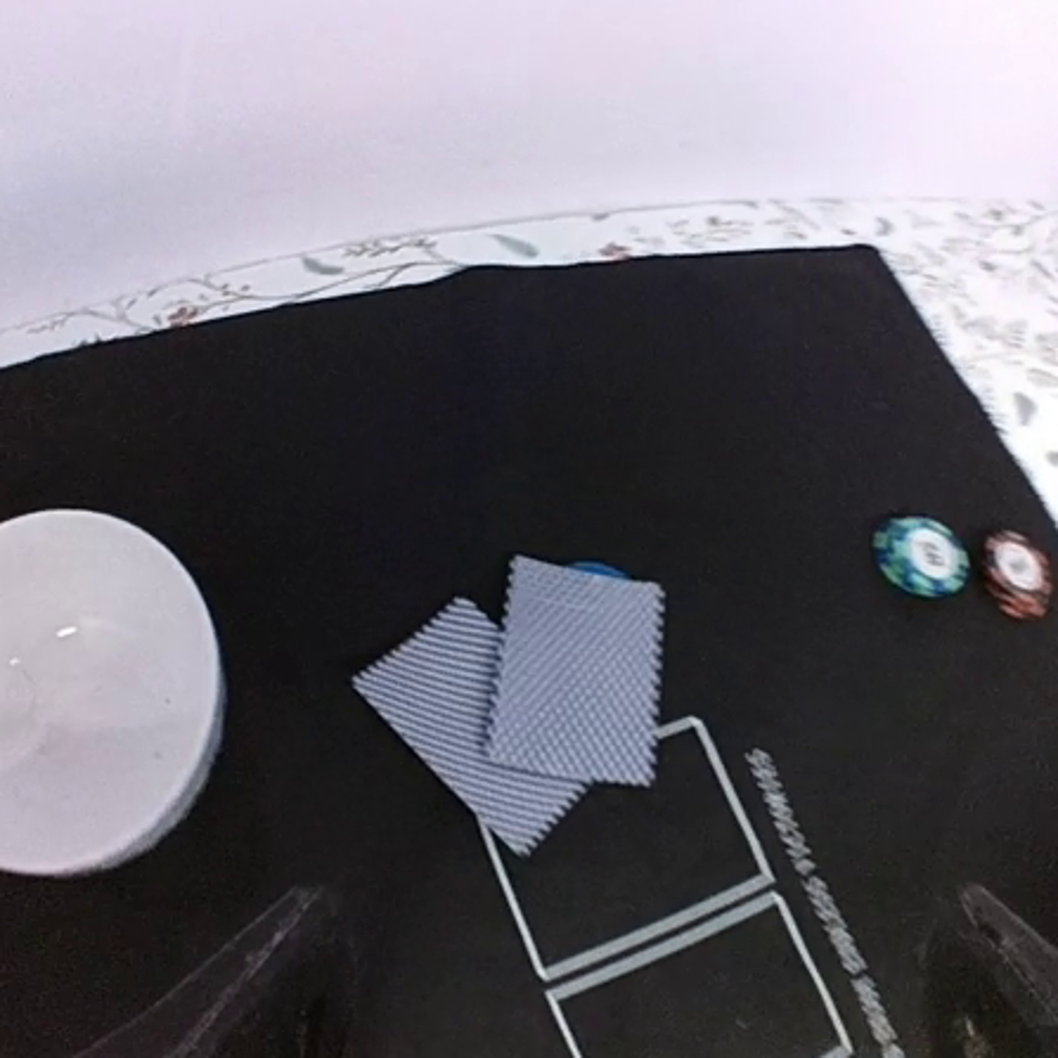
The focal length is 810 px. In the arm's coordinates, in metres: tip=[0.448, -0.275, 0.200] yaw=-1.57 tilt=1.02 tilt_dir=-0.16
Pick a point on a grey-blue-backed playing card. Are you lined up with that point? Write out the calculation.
Grey-blue-backed playing card: at (581, 661)
Where the gripper would land if lowered vertically: (493, 957)
Gap right in the picture ~ 0.026 m
Gap up in the picture ~ 0.114 m
Picture right, in the arm's axes = (cos(yaw), sin(yaw)) = (cos(-1.57), sin(-1.57)) = (0.001, -1.000)
Picture up, in the arm's axes = (-sin(yaw), cos(yaw)) = (1.000, 0.001)
Move = gap right * picture right + gap up * picture up = 0.026 * (0.001, -1.000) + 0.114 * (1.000, 0.001) = (0.114, -0.026) m
New position = tip + move = (0.448, -0.275) + (0.114, -0.026) = (0.562, -0.301) m
Length of the move = sqrt(0.114**2 + (-0.026)**2) = 0.117 m
Lined up (within 0.02 m)? 0.117 >= 0.02, so no
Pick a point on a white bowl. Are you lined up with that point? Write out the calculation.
White bowl: at (55, 666)
Where the gripper would land if lowered vertically: (493, 957)
Gap right in the picture ~ -0.166 m
Gap up in the picture ~ 0.073 m
Picture right, in the arm's axes = (cos(yaw), sin(yaw)) = (cos(-1.57), sin(-1.57)) = (0.001, -1.000)
Picture up, in the arm's axes = (-sin(yaw), cos(yaw)) = (1.000, 0.001)
Move = gap right * picture right + gap up * picture up = -0.166 * (0.001, -1.000) + 0.073 * (1.000, 0.001) = (0.073, 0.166) m
New position = tip + move = (0.448, -0.275) + (0.073, 0.166) = (0.521, -0.109) m
Length of the move = sqrt(0.073**2 + 0.166**2) = 0.181 m
Lined up (within 0.02 m)? 0.181 >= 0.02, so no
